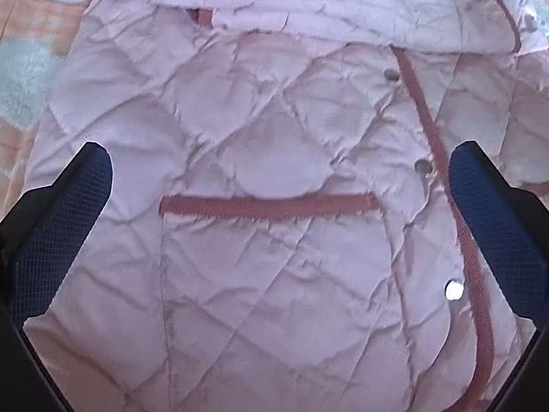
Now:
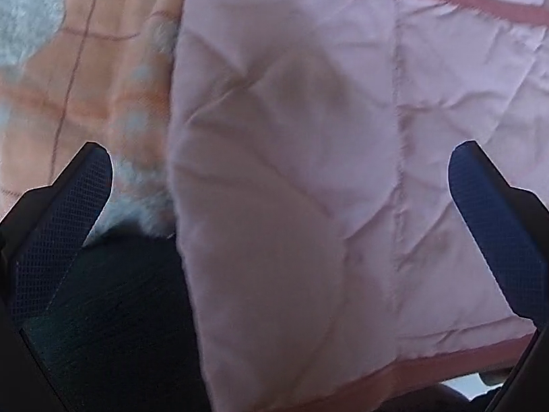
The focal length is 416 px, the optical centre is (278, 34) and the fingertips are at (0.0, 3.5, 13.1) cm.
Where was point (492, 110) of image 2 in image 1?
[244, 301]
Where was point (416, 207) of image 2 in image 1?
[181, 371]
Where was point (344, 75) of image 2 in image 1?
[113, 287]
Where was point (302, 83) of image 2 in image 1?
[81, 296]
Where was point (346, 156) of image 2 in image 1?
[118, 342]
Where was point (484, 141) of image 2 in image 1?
[237, 325]
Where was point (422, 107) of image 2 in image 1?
[182, 302]
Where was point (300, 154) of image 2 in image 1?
[85, 343]
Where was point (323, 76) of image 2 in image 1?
[97, 290]
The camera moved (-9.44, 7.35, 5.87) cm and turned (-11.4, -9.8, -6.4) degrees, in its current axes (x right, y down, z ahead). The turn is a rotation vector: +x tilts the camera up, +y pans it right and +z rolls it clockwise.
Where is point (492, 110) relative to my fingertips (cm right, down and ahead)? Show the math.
Match in image 1: (244, 301)
Lens distortion: too large to triangulate
Estimated depth ≈ 16.9 cm
Right of the camera ≈ 9.7 cm
Down from the camera ≈ 3.5 cm
From the fingertips = (right, down, depth) - fingertips = (9.7, 3.5, 16.9) - (0.0, 3.5, 13.1) = (9.7, 0.0, 3.8) cm
Between the fingers? no
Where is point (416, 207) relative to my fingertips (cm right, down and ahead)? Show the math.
Match in image 1: (181, 371)
Lens distortion: too large to triangulate
Estimated depth ≈ 14.7 cm
Right of the camera ≈ 5.4 cm
Down from the camera ≈ 6.8 cm
From the fingertips = (right, down, depth) - fingertips = (5.4, 6.8, 14.7) - (0.0, 3.5, 13.1) = (5.4, 3.3, 1.6) cm
Between the fingers? no
